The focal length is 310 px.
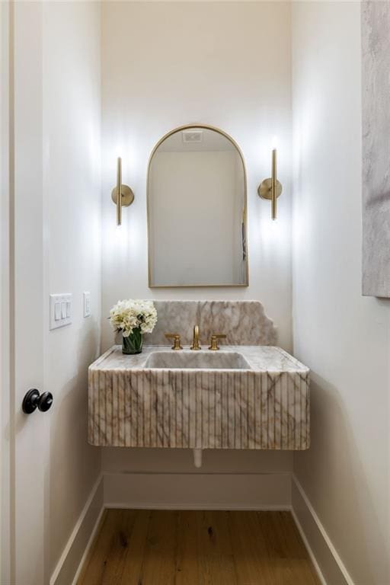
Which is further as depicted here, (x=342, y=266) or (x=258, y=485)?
(x=258, y=485)

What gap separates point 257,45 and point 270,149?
57 cm

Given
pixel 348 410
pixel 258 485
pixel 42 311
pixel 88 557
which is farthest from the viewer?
pixel 258 485

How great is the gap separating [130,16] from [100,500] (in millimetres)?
2573

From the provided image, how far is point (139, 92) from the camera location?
1.70m

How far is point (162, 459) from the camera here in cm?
167

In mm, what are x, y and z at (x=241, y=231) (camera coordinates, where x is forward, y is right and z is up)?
(1684, 254, 332)

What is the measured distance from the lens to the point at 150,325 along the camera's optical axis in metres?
1.48

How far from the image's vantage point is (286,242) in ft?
5.55

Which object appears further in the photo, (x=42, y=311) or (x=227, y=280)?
(x=227, y=280)

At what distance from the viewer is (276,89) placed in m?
1.69

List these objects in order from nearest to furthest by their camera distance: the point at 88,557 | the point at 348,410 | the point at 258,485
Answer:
1. the point at 348,410
2. the point at 88,557
3. the point at 258,485

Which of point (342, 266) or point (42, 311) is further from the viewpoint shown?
point (342, 266)

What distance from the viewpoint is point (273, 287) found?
1688 millimetres

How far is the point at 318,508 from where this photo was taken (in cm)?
133

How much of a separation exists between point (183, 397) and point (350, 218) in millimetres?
875

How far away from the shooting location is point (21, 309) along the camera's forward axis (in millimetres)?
759

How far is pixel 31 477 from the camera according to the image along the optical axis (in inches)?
31.8

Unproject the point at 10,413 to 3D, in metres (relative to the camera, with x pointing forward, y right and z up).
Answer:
(0.72, -0.43, -0.28)

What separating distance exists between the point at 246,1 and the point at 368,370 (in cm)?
197

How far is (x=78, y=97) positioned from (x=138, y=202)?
544mm

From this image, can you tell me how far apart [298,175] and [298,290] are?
60cm

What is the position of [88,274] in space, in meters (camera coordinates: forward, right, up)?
(1.50, -0.51, 0.09)
